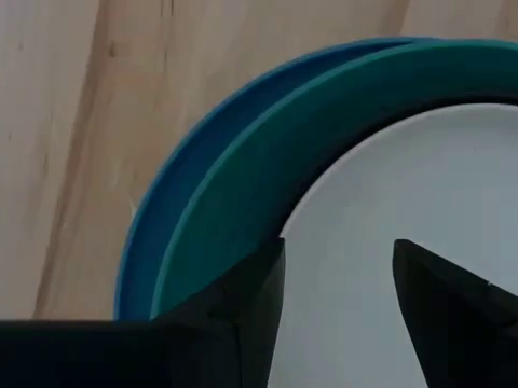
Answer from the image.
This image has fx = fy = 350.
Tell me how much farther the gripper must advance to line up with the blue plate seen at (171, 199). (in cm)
4.8 centimeters
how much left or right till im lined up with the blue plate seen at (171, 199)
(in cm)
Left: 7.3 centimeters
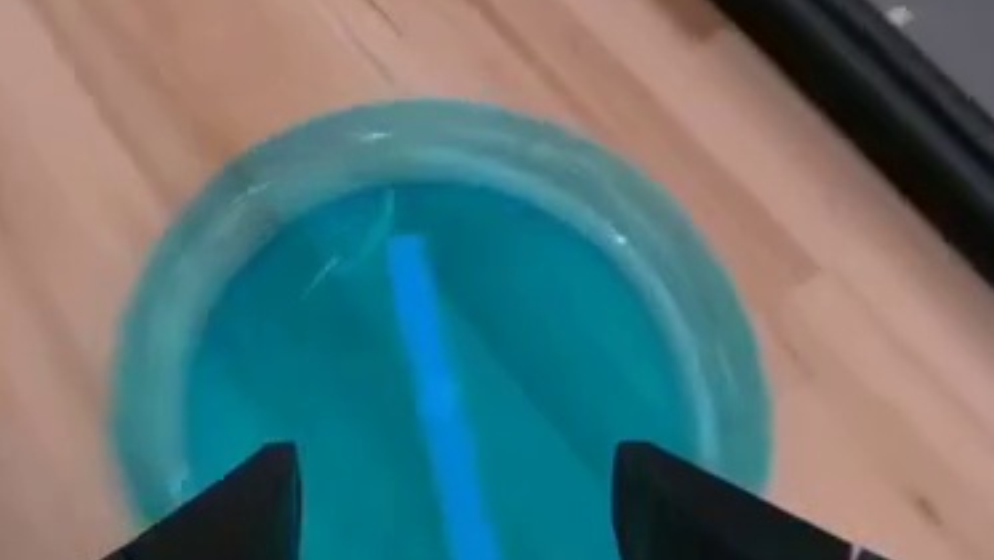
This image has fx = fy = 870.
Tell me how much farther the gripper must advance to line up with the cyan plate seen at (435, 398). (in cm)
10.4 centimeters
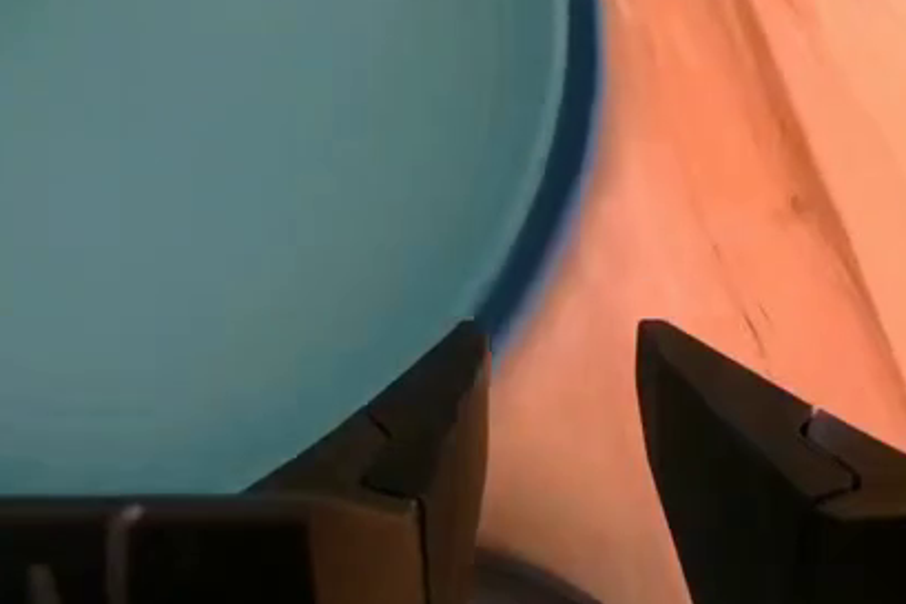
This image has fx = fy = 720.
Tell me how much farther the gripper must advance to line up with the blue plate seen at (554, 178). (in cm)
8.9 centimeters
